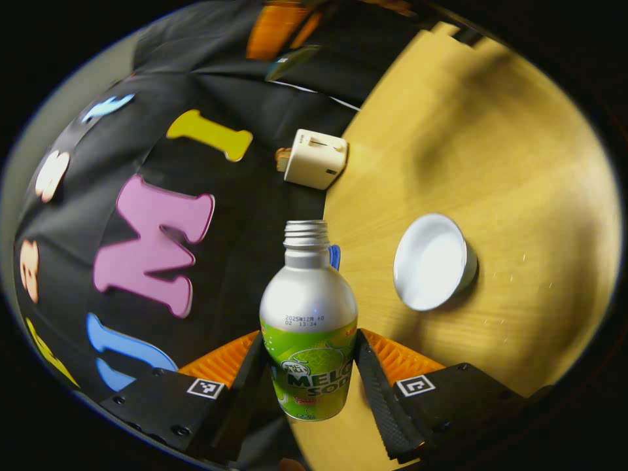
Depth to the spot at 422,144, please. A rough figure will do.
About 23 cm
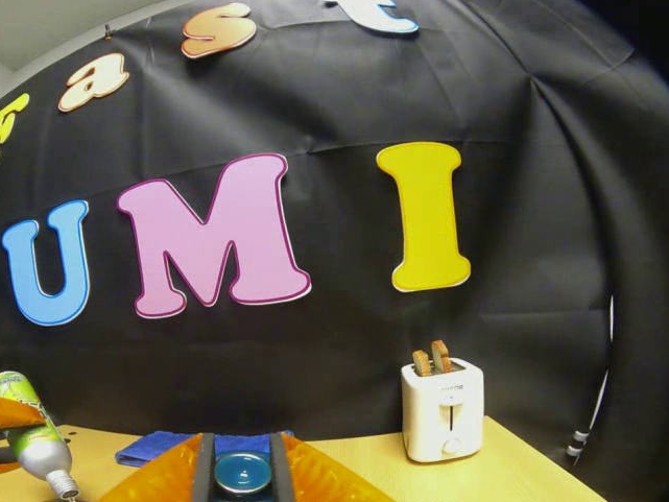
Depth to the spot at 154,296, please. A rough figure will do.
About 62 cm
